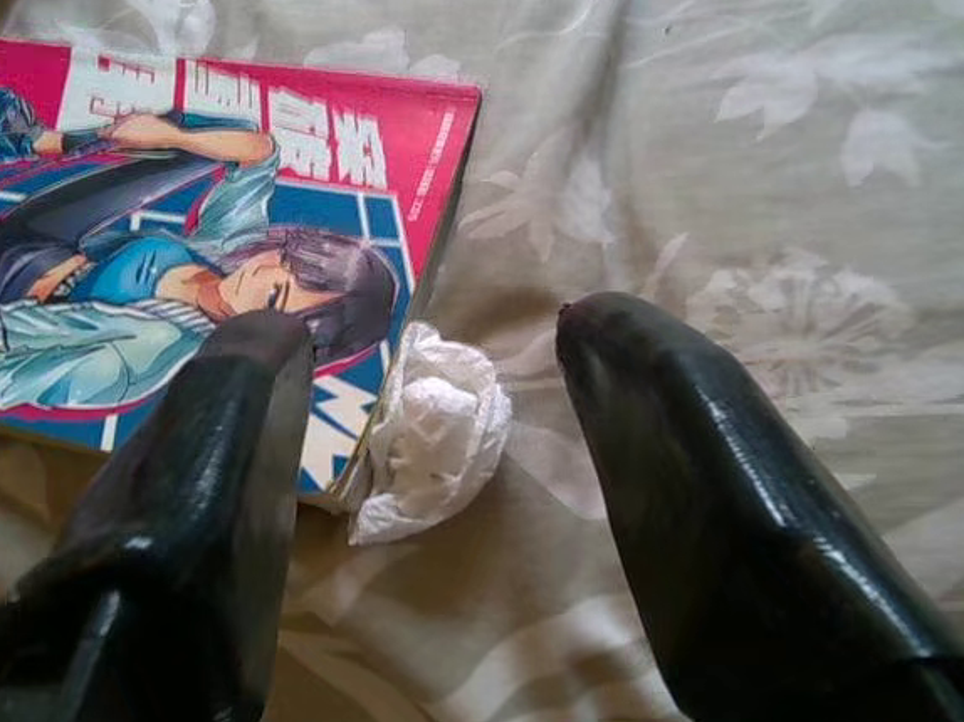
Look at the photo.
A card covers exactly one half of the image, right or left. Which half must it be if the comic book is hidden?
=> left
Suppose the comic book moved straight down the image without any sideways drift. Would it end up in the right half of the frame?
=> no
